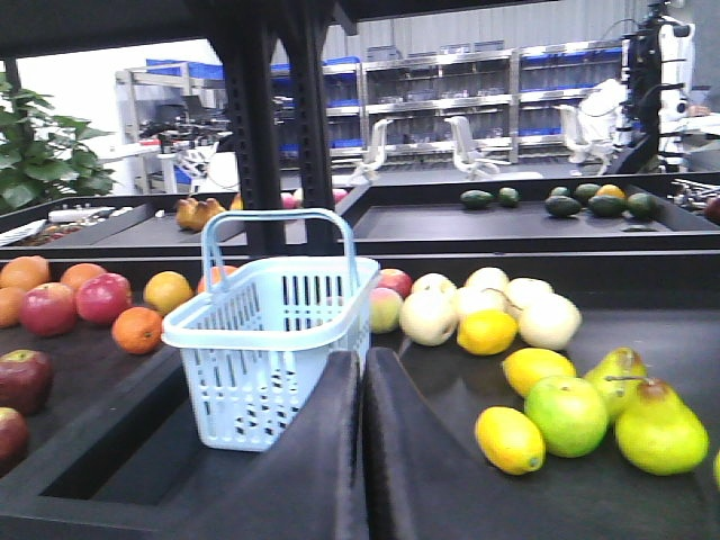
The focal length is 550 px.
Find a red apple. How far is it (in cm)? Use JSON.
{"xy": [48, 314], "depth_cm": 95.8}
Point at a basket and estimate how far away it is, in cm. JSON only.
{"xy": [255, 336], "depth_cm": 53.3}
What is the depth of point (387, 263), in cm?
106.1
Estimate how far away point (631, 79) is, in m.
2.532
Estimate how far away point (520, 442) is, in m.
0.523
